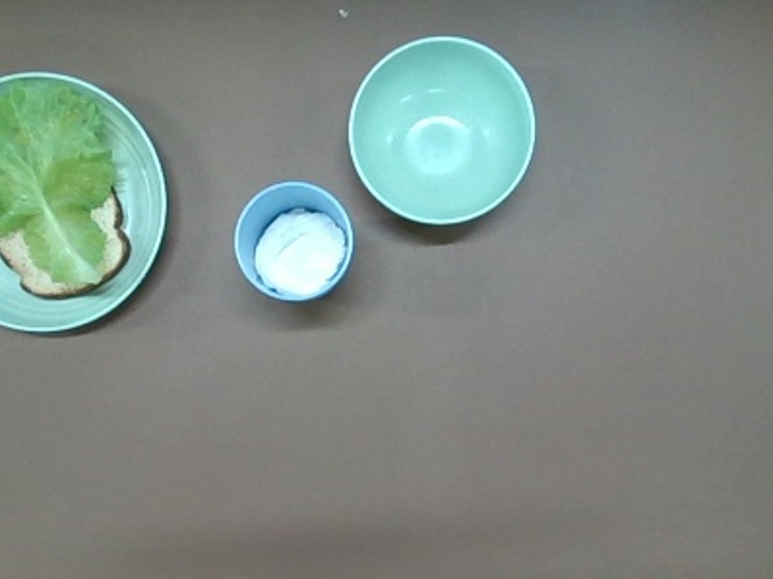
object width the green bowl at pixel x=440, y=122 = 13 centimeters
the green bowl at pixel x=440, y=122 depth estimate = 58 centimeters
